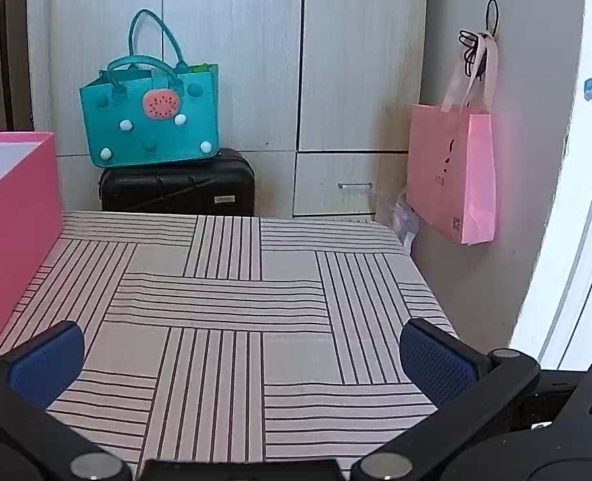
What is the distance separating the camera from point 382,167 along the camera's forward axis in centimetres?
138.5

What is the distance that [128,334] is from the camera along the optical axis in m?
0.35

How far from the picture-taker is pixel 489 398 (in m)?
0.07

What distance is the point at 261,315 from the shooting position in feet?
1.30

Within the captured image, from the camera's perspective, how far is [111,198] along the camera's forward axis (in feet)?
3.38

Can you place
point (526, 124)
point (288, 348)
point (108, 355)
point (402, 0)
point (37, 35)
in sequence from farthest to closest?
point (402, 0) > point (37, 35) > point (526, 124) > point (288, 348) > point (108, 355)

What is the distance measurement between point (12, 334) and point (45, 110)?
98.1 centimetres

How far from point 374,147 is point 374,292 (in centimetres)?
97.3

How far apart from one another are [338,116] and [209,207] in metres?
0.45

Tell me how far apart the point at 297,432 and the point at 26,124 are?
121.8 cm

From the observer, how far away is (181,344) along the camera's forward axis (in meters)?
0.35

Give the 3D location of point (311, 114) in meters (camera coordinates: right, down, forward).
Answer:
(0.043, -0.332, 1.274)

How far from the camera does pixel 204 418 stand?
288mm

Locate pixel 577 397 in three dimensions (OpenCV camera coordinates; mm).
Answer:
(48, 27, 70)

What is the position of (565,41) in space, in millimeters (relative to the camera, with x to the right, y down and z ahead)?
(461, -320, 686)

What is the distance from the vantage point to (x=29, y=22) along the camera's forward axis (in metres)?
1.01

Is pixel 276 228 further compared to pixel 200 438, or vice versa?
pixel 276 228

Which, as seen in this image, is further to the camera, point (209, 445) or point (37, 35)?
point (37, 35)

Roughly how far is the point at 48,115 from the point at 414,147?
93.0 cm

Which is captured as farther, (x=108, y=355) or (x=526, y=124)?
(x=526, y=124)

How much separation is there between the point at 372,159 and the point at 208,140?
0.51 meters

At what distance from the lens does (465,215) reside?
3.070 ft

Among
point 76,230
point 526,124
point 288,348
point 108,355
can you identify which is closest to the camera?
point 108,355
